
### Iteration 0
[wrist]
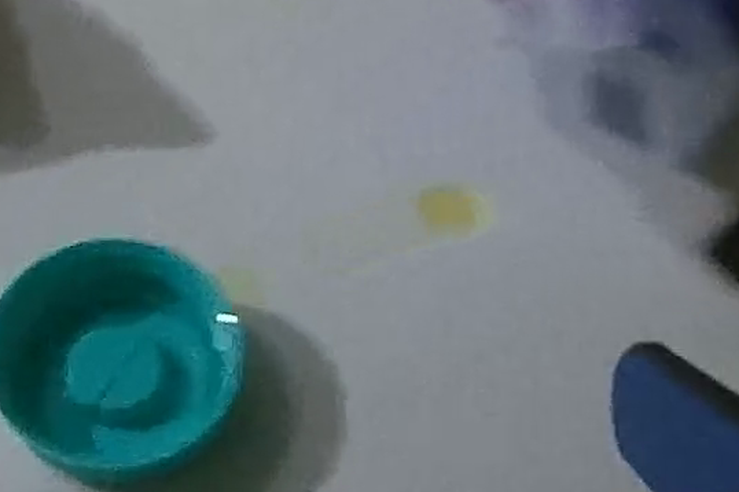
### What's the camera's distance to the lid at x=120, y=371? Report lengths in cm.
Its depth is about 20.4 cm.

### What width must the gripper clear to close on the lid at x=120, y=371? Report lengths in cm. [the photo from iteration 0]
The lid at x=120, y=371: about 5.1 cm.


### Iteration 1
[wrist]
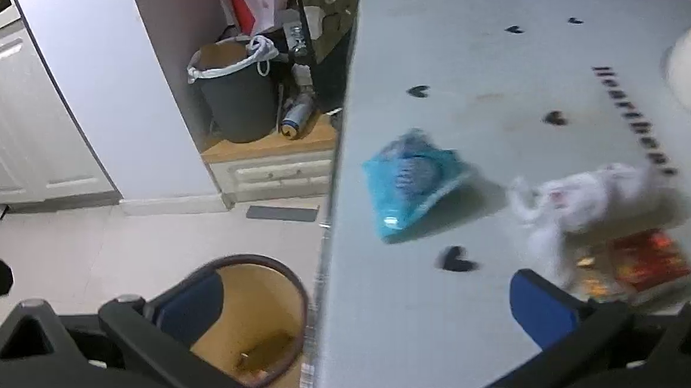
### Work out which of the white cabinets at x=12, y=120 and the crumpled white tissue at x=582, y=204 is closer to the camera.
It looks like the crumpled white tissue is nearer.

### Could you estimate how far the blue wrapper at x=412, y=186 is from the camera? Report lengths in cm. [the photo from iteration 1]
About 38.0 cm.

